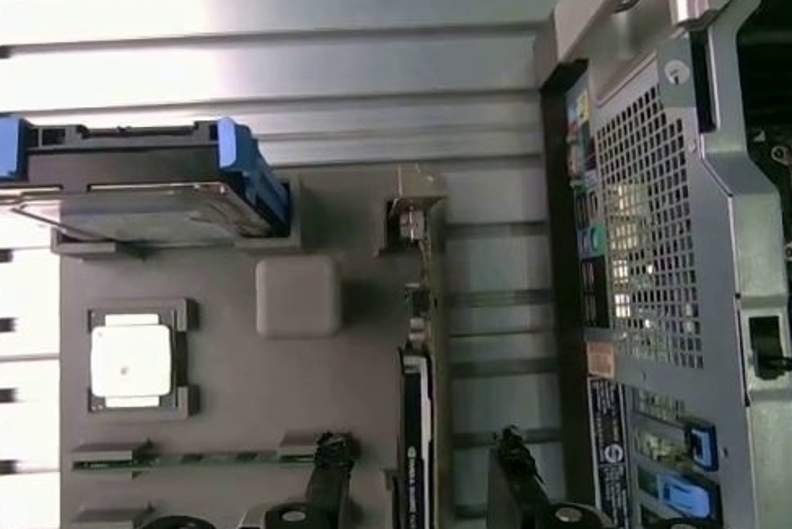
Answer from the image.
the square grey block @ 296,287 aperture needed ... 1.2 inches.
the square grey block @ 296,287 camera depth ... 8.8 inches.
